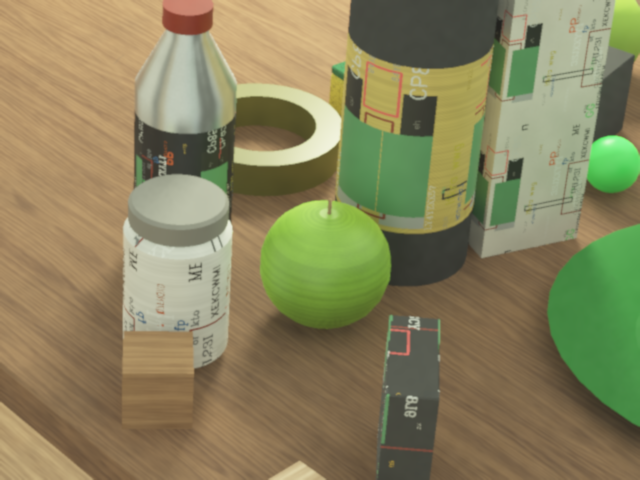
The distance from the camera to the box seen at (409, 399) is 96.2cm.
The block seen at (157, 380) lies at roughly 103.4cm from the camera.
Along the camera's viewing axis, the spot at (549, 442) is 106.5cm out.
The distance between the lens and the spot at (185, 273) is 105.2cm.
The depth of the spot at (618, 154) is 127.0cm.
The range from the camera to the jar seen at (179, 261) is 104.7cm.
